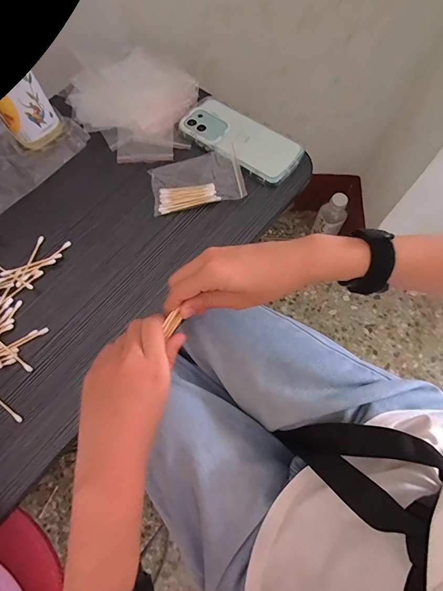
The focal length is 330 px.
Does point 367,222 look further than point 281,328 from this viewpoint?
Yes

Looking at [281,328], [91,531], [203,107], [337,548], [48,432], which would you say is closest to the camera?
[91,531]

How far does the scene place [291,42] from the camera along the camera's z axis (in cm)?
56.4

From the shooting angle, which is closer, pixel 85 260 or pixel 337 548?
pixel 337 548

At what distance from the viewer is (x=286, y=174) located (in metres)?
0.432

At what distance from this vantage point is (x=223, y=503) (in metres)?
0.349

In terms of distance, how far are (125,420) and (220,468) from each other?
0.553ft

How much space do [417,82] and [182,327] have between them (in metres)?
0.544

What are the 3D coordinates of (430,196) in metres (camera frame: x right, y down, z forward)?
(0.397, -0.188, 0.630)

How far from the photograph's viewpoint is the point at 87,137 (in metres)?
0.459

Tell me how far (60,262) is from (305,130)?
0.588 m

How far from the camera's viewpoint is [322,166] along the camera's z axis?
80.4 cm

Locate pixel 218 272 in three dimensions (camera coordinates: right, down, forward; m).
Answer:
(-0.003, -0.019, 0.267)

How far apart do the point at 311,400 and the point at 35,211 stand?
0.414 meters

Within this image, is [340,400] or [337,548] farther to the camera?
[340,400]

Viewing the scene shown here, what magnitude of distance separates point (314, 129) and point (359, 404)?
0.589 metres

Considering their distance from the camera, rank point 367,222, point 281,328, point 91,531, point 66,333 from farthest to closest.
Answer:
1. point 367,222
2. point 281,328
3. point 66,333
4. point 91,531

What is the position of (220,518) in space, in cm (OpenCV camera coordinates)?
(-0.1, 23.3, 34.5)

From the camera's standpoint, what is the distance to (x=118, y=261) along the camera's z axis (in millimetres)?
403

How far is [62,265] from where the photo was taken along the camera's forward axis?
1.305 ft

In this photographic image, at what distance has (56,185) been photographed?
0.440 metres

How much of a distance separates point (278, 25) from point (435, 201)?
0.421 meters

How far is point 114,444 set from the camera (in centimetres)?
23.8
